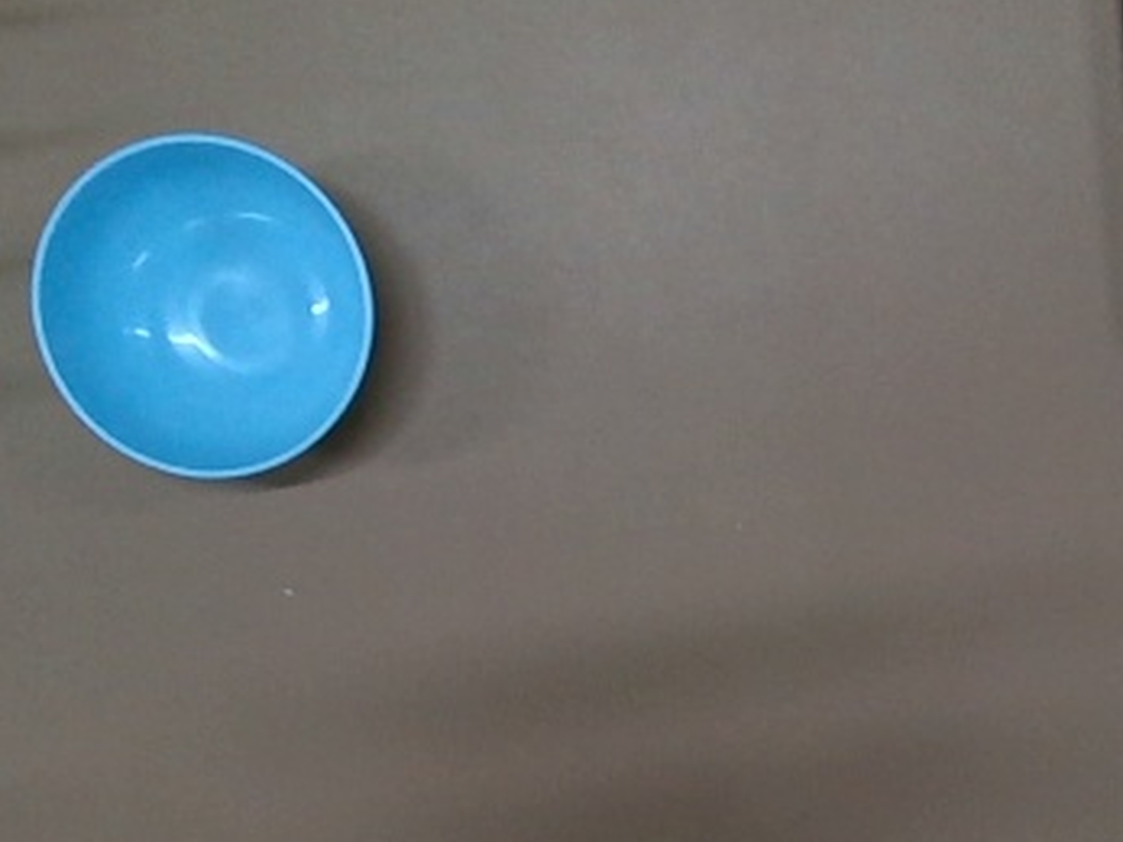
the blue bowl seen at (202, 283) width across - 13.1 cm
